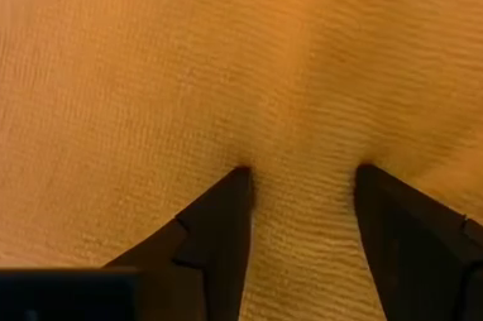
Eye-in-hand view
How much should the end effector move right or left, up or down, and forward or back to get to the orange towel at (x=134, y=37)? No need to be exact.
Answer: 0.04 m to the left, 0.04 m up and 0.02 m forward from the fingertips.
